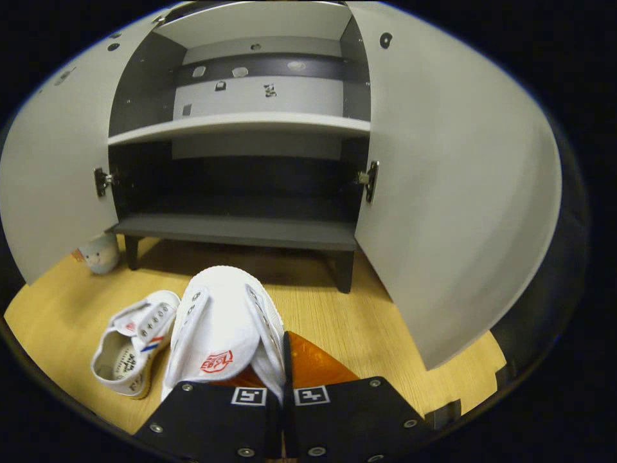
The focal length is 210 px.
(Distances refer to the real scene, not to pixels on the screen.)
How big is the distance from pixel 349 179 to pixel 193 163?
1.440ft

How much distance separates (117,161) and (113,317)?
1.114 feet

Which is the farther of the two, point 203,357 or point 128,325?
point 128,325

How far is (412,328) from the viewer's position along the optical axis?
0.161 metres

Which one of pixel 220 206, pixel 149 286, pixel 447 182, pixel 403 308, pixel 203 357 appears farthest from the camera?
pixel 220 206

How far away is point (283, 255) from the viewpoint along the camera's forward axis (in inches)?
18.90

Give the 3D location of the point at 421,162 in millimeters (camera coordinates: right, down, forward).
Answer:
(111, -74, 167)

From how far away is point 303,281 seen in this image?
1.323ft

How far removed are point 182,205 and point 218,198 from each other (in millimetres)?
95

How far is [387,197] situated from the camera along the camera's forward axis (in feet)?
0.777

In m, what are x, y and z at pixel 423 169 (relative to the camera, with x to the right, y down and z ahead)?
(0.111, -0.066, 0.166)

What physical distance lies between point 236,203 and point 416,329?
0.428 m

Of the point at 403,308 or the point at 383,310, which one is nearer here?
the point at 403,308

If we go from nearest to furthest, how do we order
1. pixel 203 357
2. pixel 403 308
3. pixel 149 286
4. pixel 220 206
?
1. pixel 203 357
2. pixel 403 308
3. pixel 149 286
4. pixel 220 206

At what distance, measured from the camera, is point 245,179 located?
54.4cm

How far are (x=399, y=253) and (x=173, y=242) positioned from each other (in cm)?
51.4

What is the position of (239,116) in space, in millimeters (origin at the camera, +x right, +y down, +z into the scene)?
(-85, -176, 223)

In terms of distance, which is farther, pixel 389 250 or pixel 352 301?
pixel 352 301

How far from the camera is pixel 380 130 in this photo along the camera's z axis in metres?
0.235

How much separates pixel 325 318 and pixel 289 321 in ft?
0.202

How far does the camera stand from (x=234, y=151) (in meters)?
0.508

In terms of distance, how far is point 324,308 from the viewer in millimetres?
338

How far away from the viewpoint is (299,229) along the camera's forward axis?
34.5 centimetres
